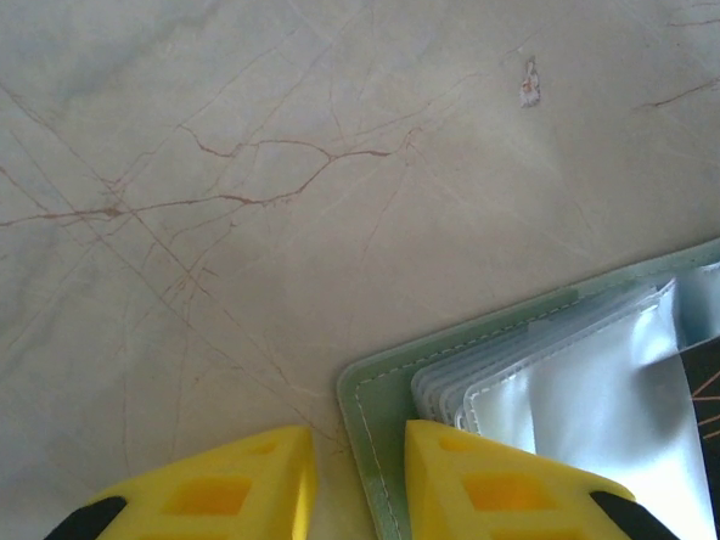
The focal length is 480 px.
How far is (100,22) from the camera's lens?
7.9 cm

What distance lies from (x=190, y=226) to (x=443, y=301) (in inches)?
2.06

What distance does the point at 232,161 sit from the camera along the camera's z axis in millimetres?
87

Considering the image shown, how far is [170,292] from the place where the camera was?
0.084 m

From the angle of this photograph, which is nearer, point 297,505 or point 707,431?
point 297,505

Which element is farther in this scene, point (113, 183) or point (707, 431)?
point (707, 431)

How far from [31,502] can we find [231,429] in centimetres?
3.4

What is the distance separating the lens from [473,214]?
0.335 feet

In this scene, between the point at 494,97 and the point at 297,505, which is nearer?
the point at 297,505

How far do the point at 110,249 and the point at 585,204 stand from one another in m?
0.100

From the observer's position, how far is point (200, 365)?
0.283 feet

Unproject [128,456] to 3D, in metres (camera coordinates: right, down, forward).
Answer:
(-0.041, 0.033, 0.083)

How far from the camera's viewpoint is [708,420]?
10.9 cm

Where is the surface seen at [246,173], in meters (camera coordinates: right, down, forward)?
(-0.021, -0.018, 0.088)

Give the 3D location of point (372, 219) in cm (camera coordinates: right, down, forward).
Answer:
(0.3, -1.0, 9.5)

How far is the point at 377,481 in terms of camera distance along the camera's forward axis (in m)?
0.097

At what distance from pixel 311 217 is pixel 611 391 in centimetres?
7.4

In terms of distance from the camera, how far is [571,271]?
11.0cm

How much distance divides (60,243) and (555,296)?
0.328 ft

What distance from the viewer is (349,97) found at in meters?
0.093

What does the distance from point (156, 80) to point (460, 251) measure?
67 millimetres
